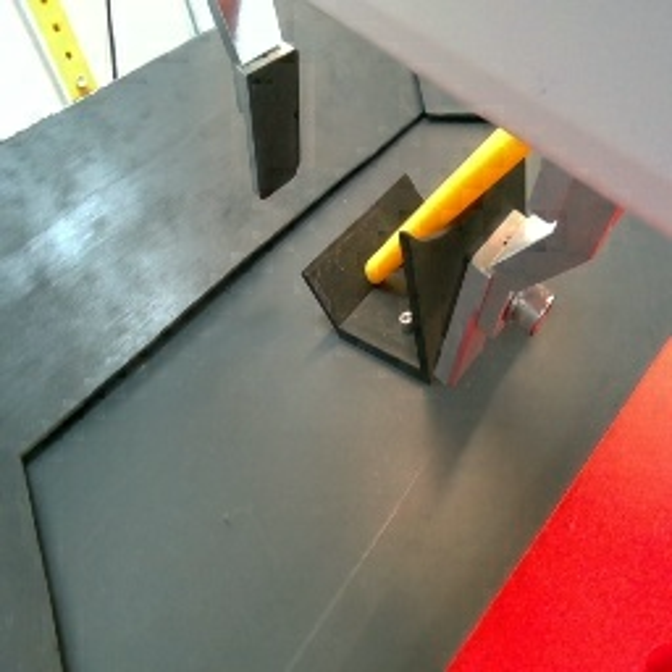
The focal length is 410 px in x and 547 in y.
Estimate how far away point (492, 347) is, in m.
0.246
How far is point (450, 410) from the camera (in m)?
0.226
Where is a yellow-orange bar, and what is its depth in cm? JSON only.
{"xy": [500, 153], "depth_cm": 19.1}
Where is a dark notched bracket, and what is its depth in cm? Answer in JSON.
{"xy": [429, 284], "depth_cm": 22.0}
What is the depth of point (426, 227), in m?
0.241
